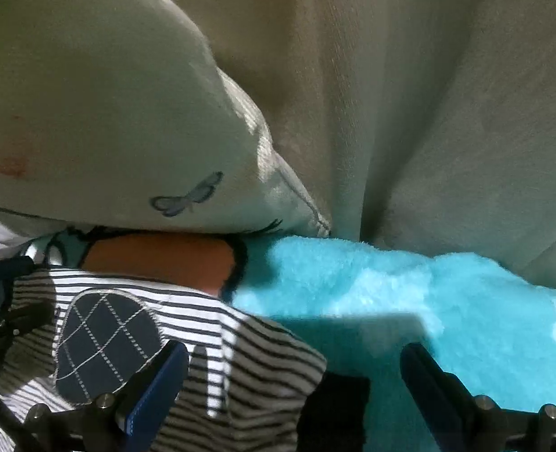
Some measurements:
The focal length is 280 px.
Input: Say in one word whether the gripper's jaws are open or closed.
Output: Open
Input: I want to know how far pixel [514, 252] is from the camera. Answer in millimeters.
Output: 136
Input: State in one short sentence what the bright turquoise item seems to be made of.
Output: It seems to be made of soft, fluffy fleece.
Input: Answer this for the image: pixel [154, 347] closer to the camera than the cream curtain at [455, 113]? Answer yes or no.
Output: No
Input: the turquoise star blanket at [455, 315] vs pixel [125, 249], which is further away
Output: pixel [125, 249]
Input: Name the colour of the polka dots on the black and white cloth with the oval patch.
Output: It has stripes, not polka dots.
